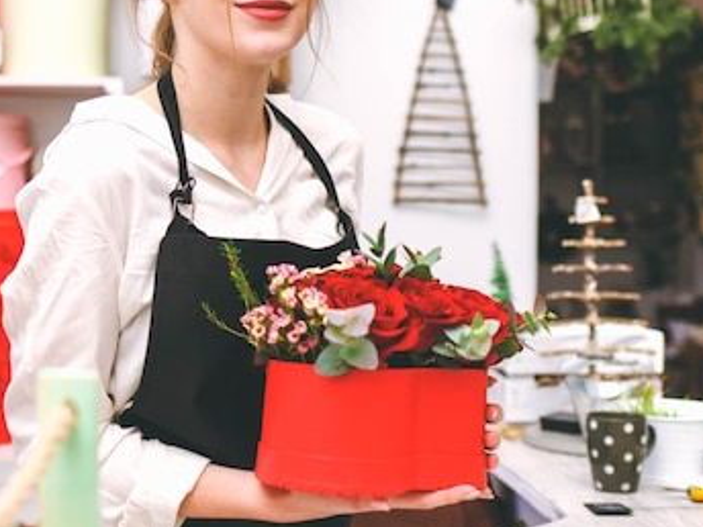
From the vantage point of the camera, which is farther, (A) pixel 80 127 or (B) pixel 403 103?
(B) pixel 403 103

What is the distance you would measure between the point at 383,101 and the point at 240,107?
5.37 ft

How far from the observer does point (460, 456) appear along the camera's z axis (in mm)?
1142

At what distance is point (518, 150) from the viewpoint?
3.09 meters

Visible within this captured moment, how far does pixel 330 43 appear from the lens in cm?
295

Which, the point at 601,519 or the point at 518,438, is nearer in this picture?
the point at 601,519

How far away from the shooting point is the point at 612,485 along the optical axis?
185cm

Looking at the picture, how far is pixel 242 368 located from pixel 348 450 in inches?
11.0

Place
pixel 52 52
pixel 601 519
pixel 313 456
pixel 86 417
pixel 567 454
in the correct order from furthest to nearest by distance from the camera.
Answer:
1. pixel 52 52
2. pixel 567 454
3. pixel 601 519
4. pixel 313 456
5. pixel 86 417

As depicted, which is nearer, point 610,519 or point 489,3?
point 610,519

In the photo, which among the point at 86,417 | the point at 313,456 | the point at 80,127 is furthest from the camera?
the point at 80,127

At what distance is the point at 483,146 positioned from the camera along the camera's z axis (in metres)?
3.07

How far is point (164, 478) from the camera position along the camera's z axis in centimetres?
121

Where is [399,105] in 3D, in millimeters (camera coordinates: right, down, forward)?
(121, -398, 3039)

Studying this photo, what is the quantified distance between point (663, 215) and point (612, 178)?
0.42 m

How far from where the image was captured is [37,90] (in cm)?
288

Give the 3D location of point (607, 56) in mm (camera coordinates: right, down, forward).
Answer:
(1116, -902, 5248)

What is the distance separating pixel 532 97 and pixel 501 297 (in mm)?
795

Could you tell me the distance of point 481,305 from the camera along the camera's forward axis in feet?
3.74

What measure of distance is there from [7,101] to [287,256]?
1826mm

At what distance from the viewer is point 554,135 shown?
24.6 ft

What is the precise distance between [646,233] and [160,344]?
22.5 feet

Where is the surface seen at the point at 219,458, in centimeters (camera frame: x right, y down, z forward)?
(-14, 21, 131)
